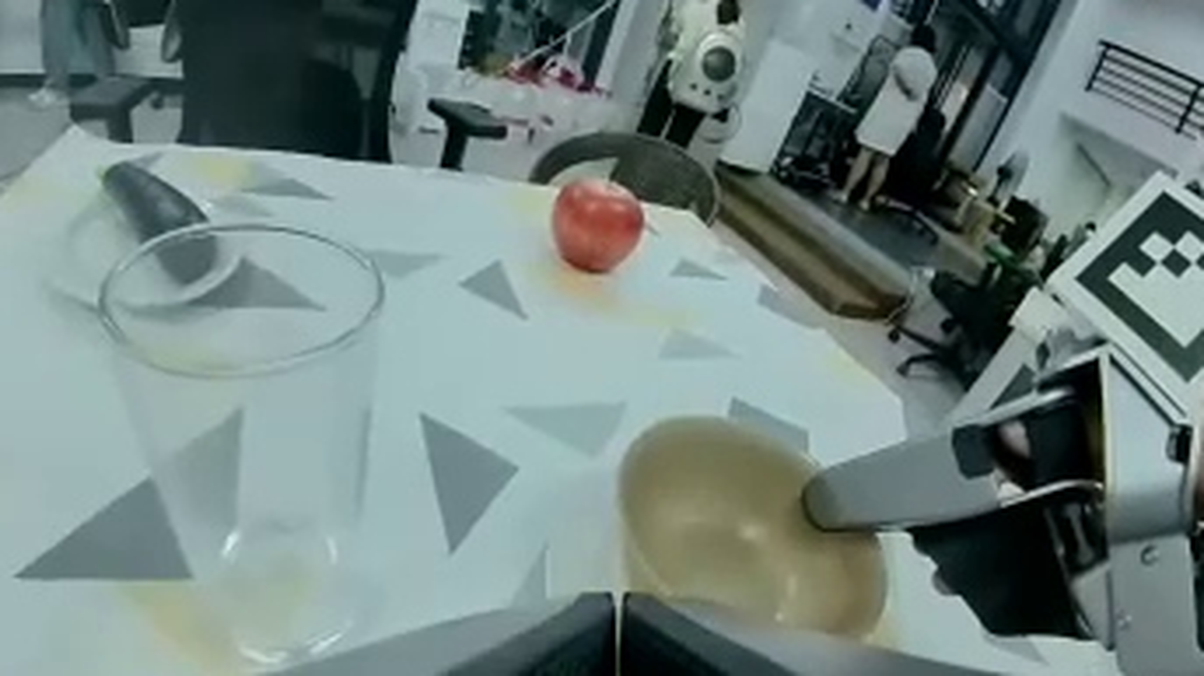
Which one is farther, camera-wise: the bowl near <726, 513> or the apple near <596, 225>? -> the apple
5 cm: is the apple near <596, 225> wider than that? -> yes
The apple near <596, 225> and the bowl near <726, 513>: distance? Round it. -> 0.27 m
